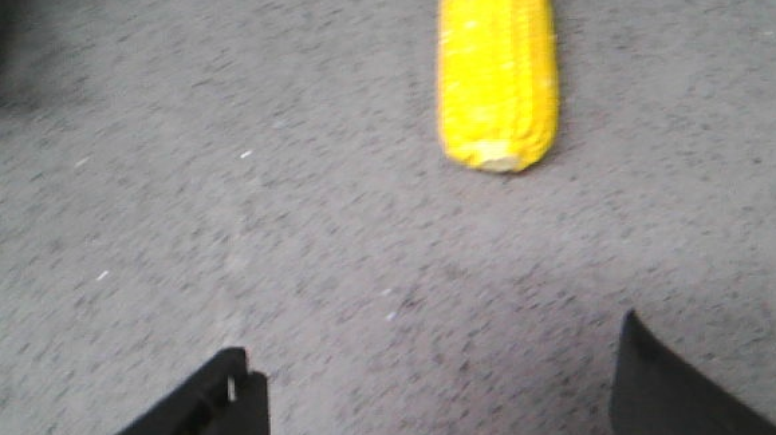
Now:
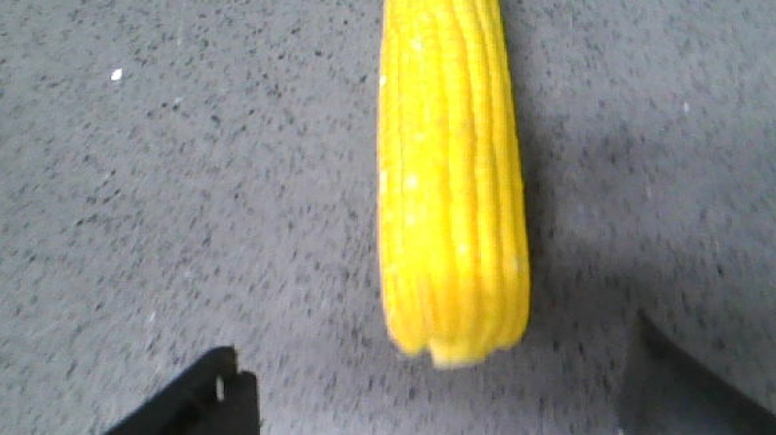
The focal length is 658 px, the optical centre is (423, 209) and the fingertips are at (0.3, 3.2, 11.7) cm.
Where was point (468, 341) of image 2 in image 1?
[508, 138]
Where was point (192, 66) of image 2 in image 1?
out of view
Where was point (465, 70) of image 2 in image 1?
out of view
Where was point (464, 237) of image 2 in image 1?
[508, 58]
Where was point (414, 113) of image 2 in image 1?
out of view
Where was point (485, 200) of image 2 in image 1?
[526, 36]
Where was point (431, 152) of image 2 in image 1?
[485, 4]
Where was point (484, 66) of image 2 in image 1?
out of view
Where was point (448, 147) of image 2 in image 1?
[498, 1]
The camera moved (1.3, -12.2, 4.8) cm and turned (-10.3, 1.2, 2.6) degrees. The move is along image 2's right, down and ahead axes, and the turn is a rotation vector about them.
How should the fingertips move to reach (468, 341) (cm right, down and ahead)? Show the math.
In image 1: (508, 138)
Lens distortion: small
Without the rotation = (508, 138) rotated by (10.3, -1.2, -2.6) degrees = (491, 11)
Disparity in y = 11 - 341 = -330 px
Pixels from centre = 11 - 209 = -198 px
Depth = (focal length × move down - pixels from centre × move ahead) / disparity = (658 × (-12.2) - (-198) × 4.8) / (-330) = (-8027.6 - (-950.4)) / (-330) = -7077.2 / (-330) = 21.4 cm
Right of the camera = (x - centre x) × depth / focal length = (468 - 423) × 21.4 / 658 = 1.5 cm
Down from the camera = (y - centre y) × depth / focal length = (341 - 209) × 21.4 / 658 = 4.3 cm
Offset = (right, down, depth) - fingertips = (1.5, 4.3, 21.4) - (0.3, 3.2, 11.7) = (1.2, 1.1, 9.7) cm
Is that point where the fingertips would close? no
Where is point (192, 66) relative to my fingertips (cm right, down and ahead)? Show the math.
In image 1: out of view, so can't triangulate
Estimated depth ≈ 27.8 cm
Right of the camera = (x - centre x) × depth / focal length = (192 - 423) × 27.8 / 658 = -9.8 cm
Down from the camera = (y - centre y) × depth / focal length = (66 - 209) × 27.8 / 658 = -6.0 cm
Offset = (right, down, depth) - fingertips = (-9.8, -6.0, 27.8) - (0.3, 3.2, 11.7) = (-10.1, -9.2, 16.1) cm
Is that point where the fingertips would close? no
